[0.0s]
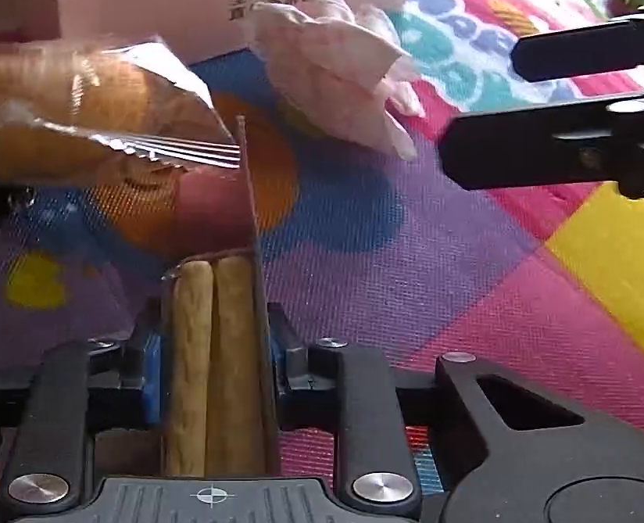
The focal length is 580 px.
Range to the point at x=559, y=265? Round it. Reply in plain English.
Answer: In camera coordinates, the point at x=559, y=265 has a depth of 21 centimetres.
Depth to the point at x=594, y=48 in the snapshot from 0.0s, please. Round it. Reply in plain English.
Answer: From where the picture was taken, the point at x=594, y=48 in the snapshot from 0.0s is about 20 centimetres away.
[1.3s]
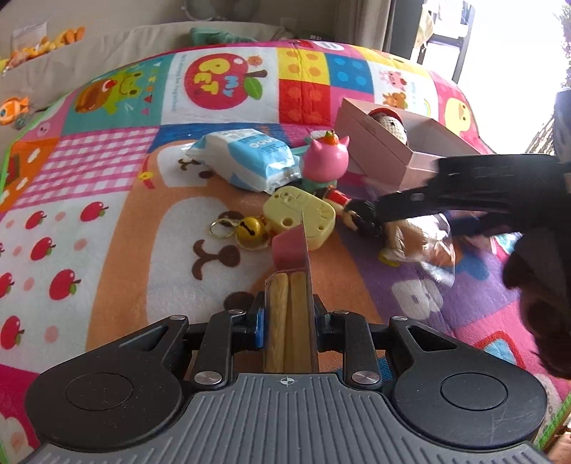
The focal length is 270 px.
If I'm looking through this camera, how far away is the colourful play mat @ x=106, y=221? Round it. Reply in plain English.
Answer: Along the camera's viewing axis, the colourful play mat @ x=106, y=221 is 20 centimetres out.
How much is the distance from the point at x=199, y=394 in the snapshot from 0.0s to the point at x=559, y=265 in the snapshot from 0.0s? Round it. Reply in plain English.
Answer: The actual distance between the point at x=199, y=394 in the snapshot from 0.0s and the point at x=559, y=265 in the snapshot from 0.0s is close to 16 centimetres.
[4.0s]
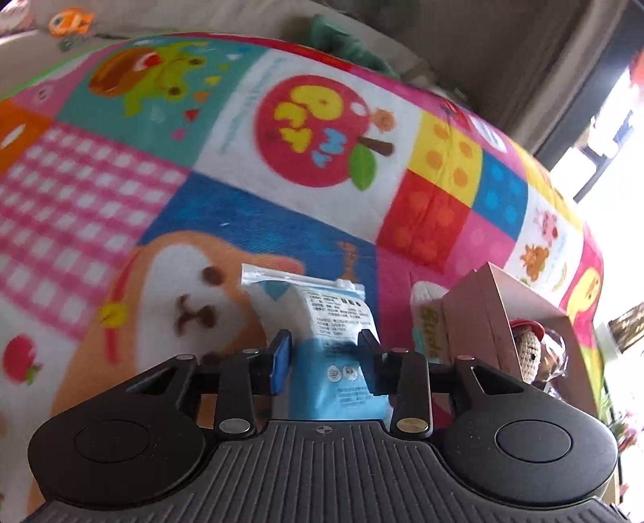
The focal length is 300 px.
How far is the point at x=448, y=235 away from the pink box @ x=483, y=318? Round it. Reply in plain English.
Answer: In the real scene, the point at x=448, y=235 and the pink box @ x=483, y=318 are separated by 13 centimetres, point to point.
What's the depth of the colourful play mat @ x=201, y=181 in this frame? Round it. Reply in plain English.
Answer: The colourful play mat @ x=201, y=181 lies at roughly 25 centimetres from the camera.
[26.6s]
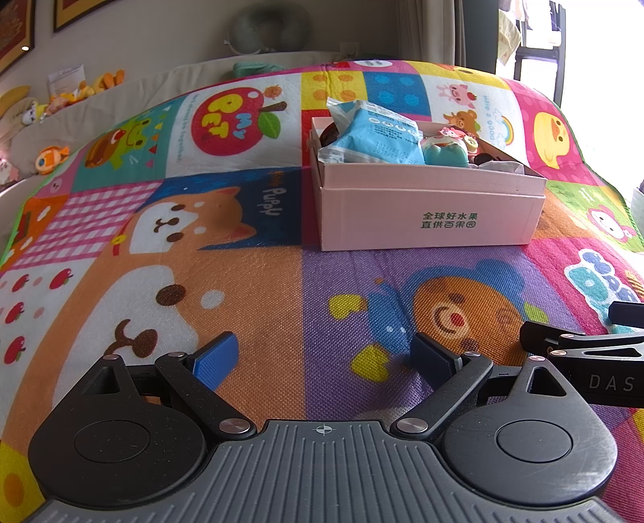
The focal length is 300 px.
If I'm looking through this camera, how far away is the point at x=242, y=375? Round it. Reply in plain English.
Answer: From the lens, the point at x=242, y=375 is about 14 centimetres away.
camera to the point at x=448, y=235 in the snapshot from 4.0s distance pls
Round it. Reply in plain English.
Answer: In camera coordinates, the point at x=448, y=235 in the snapshot from 4.0s has a depth of 33 centimetres.
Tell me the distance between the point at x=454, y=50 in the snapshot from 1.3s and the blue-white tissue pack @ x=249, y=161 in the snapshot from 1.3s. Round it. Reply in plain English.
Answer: As the crow flies, the point at x=454, y=50 in the snapshot from 1.3s to the blue-white tissue pack @ x=249, y=161 in the snapshot from 1.3s is 310 centimetres.
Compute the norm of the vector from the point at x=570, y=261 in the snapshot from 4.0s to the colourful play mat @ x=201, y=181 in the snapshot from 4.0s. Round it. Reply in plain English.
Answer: Between the point at x=570, y=261 in the snapshot from 4.0s and the colourful play mat @ x=201, y=181 in the snapshot from 4.0s, the distance is 56 centimetres.
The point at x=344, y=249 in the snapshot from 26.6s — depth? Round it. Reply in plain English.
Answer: The camera is separated from the point at x=344, y=249 in the snapshot from 26.6s by 22 centimetres.
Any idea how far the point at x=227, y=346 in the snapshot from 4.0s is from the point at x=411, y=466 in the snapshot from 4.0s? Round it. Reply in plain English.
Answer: The vector from the point at x=227, y=346 in the snapshot from 4.0s to the point at x=411, y=466 in the snapshot from 4.0s has a length of 15 centimetres.
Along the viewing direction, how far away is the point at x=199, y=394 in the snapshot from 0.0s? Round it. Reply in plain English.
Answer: From where the picture was taken, the point at x=199, y=394 in the snapshot from 0.0s is about 11 centimetres away.
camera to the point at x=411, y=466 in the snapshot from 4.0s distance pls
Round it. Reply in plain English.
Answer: The point at x=411, y=466 in the snapshot from 4.0s lies at roughly 5 centimetres from the camera.
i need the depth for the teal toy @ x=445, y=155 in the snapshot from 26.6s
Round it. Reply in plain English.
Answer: The distance between the lens and the teal toy @ x=445, y=155 in the snapshot from 26.6s is 21 centimetres.
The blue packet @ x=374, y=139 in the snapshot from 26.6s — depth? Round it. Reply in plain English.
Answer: The blue packet @ x=374, y=139 in the snapshot from 26.6s appears at a camera distance of 19 centimetres.
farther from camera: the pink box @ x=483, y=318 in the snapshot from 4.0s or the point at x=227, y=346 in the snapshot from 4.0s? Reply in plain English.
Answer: Of the two, the pink box @ x=483, y=318 in the snapshot from 4.0s and the point at x=227, y=346 in the snapshot from 4.0s, the farther is the pink box @ x=483, y=318 in the snapshot from 4.0s.
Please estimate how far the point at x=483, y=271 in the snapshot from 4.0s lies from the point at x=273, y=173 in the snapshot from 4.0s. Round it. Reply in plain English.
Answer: Measured point to point, the point at x=483, y=271 in the snapshot from 4.0s and the point at x=273, y=173 in the snapshot from 4.0s are 22 centimetres apart.
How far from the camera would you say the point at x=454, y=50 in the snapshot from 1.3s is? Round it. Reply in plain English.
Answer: From the look of it, the point at x=454, y=50 in the snapshot from 1.3s is 188 centimetres from the camera.
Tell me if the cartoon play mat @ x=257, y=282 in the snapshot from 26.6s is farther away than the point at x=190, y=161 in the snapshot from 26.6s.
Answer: No
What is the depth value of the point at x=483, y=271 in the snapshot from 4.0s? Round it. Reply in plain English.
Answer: The range from the camera to the point at x=483, y=271 in the snapshot from 4.0s is 26 centimetres.
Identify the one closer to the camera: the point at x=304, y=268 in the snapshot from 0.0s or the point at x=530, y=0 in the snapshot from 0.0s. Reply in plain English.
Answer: Measured from the camera, the closer of the point at x=304, y=268 in the snapshot from 0.0s and the point at x=530, y=0 in the snapshot from 0.0s is the point at x=304, y=268 in the snapshot from 0.0s.
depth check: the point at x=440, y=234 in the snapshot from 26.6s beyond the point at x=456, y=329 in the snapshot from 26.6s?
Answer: Yes
